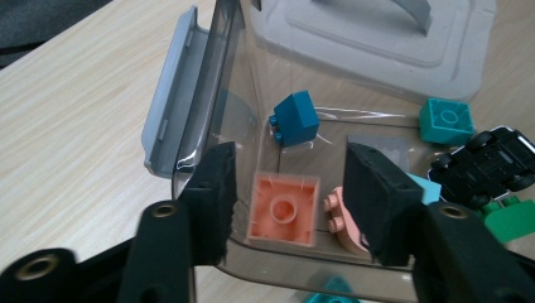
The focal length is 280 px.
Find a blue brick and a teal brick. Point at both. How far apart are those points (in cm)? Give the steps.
Blue brick: at (297, 118), depth ≈ 21.5 cm
Teal brick: at (446, 120), depth ≈ 22.1 cm
Difference in the image plane ≈ 12.2 cm
Depth difference = 22.1 - 21.5 = 0.6 cm
Straight-line distance = √(difference in the image plane² + depth difference²) = √(12.2² + 0.6²) = 12.2 cm
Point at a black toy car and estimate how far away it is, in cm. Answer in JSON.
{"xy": [486, 166], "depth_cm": 19.2}
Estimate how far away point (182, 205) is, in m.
0.070
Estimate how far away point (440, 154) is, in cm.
23.7
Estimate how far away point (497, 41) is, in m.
0.285
